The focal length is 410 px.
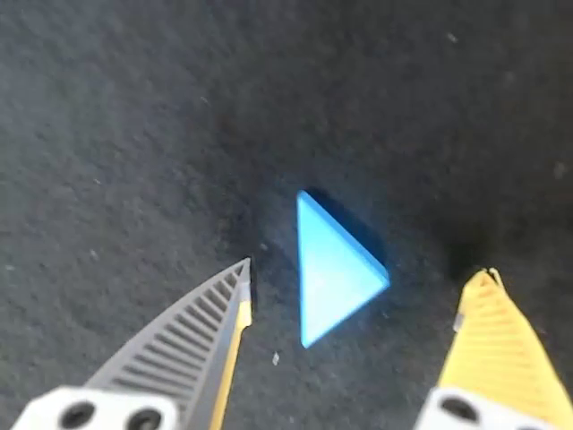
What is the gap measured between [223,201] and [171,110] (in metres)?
0.027

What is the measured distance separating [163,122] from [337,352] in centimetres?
8.6

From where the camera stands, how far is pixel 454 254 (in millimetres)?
113

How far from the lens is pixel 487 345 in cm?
9.2

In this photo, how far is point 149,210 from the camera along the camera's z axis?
11.6 cm

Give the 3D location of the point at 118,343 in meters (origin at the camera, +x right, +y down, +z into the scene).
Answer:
(-0.052, 0.044, 0.135)

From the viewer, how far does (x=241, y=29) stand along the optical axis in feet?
0.316

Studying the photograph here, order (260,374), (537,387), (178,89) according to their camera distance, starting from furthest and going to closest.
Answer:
(260,374) > (178,89) > (537,387)

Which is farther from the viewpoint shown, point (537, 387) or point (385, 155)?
point (385, 155)

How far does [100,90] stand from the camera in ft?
0.344

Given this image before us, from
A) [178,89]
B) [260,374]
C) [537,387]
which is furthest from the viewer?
[260,374]

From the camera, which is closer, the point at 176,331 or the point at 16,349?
the point at 176,331

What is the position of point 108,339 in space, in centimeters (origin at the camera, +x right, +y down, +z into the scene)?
(-5.5, 4.3, 13.5)

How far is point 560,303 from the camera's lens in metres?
0.115

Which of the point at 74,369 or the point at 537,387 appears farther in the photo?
the point at 74,369

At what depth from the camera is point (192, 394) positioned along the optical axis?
0.079 metres

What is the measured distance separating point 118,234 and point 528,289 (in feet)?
0.388

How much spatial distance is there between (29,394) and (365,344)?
0.123m

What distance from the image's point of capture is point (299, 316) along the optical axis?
4.92 inches

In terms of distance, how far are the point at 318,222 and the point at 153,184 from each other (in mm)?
47

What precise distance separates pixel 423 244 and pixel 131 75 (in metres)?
0.089

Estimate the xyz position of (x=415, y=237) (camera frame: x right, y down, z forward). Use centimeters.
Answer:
(3.8, 0.8, 11.2)

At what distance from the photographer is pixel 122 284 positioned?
127mm
